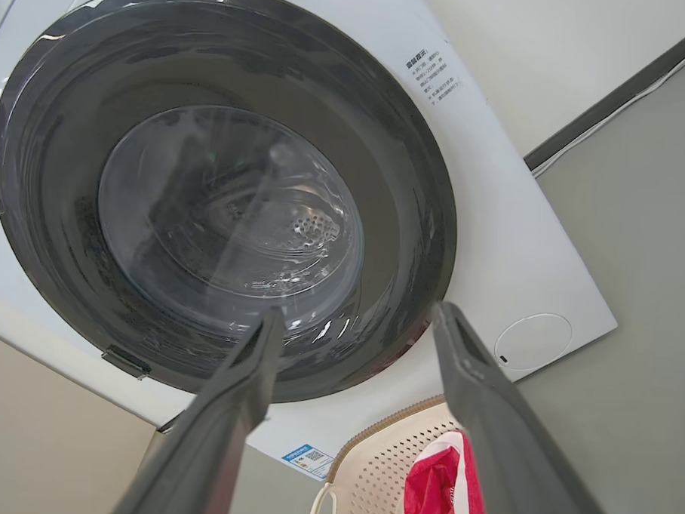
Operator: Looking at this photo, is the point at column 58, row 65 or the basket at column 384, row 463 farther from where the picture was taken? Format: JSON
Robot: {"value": "basket at column 384, row 463"}
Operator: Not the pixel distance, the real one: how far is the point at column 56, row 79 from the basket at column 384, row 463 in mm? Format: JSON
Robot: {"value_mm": 596}
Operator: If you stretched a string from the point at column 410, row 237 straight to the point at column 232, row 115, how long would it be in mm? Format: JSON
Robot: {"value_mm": 212}
